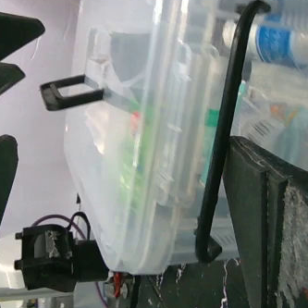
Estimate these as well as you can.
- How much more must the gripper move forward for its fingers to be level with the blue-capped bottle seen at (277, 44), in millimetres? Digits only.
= 40
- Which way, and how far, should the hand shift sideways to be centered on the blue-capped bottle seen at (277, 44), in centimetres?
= right: 7.1
